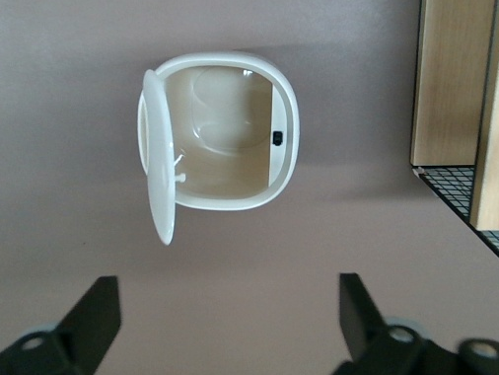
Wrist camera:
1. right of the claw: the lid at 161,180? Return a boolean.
False
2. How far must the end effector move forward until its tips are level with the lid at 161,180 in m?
The axial distance from the jaws to the lid at 161,180 is 0.100 m.
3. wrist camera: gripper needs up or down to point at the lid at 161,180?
Going by the hand-eye camera, the hand must shift toward the lid at 161,180 up.
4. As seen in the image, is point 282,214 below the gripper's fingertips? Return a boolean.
False.
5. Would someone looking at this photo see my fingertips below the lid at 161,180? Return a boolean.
True.
